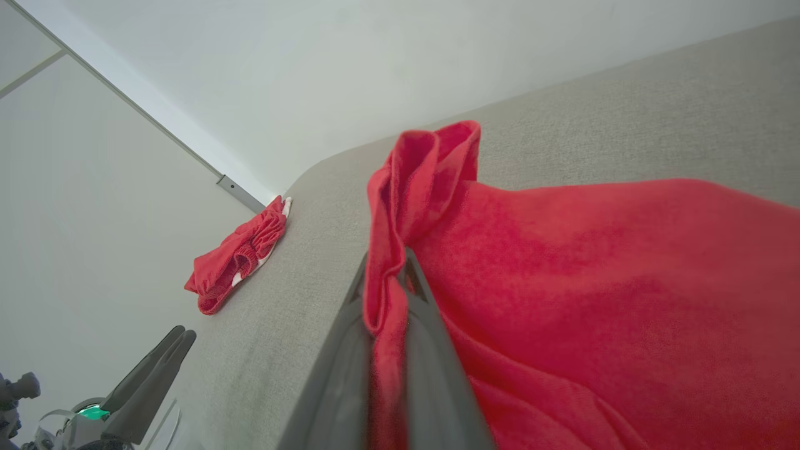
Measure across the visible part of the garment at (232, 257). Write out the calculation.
Physical span ≈ 22.2 cm
Opposite edges: (198, 293), (290, 198)
Apparent span = √((290 − 198)² + (293 − 198)²) = 132 px
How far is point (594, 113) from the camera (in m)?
0.255
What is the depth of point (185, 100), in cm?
92.5
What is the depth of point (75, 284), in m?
0.792
